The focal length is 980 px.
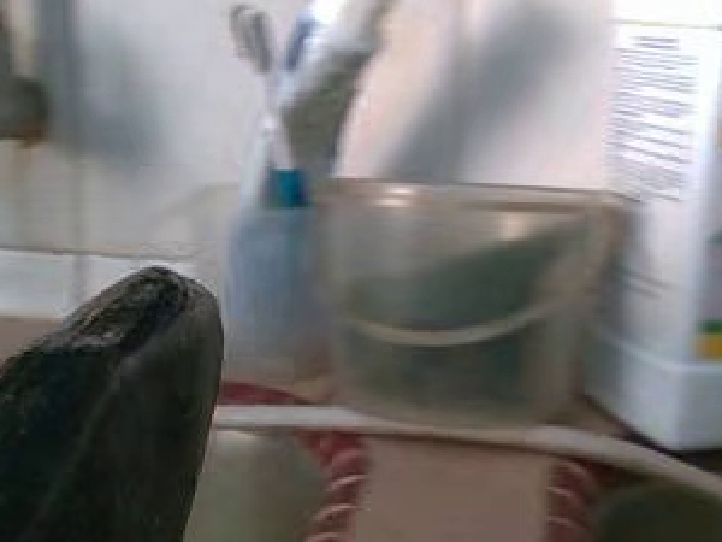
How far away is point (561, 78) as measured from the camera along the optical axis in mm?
442

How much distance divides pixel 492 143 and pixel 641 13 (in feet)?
0.348

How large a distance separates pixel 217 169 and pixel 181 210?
2.9 cm

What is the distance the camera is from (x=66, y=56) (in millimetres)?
485

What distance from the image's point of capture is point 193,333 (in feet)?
0.319

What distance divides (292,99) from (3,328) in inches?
8.45

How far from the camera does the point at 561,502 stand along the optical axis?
0.337 metres

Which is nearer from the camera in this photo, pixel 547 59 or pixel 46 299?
pixel 547 59

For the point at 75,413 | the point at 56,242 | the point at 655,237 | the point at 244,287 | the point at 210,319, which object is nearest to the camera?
the point at 75,413

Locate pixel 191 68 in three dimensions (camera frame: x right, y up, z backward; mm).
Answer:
(-81, 98, -474)

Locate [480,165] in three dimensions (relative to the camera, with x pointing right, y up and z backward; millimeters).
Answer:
(57, 51, -459)

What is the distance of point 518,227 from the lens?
355mm

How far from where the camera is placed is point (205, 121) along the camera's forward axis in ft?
1.572

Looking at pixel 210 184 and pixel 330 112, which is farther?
pixel 210 184

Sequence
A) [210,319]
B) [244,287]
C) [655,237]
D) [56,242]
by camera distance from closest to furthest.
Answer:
[210,319]
[655,237]
[244,287]
[56,242]

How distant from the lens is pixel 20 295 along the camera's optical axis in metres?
0.521

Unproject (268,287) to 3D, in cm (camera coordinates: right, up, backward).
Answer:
(-4.0, -0.7, -42.5)

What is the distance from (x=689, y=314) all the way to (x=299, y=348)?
171mm

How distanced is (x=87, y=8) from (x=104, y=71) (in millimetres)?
30

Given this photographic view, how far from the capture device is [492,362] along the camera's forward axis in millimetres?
359

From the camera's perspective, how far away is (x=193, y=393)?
0.096 meters

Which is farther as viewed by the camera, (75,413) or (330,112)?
(330,112)

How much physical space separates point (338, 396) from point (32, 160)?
8.50 inches
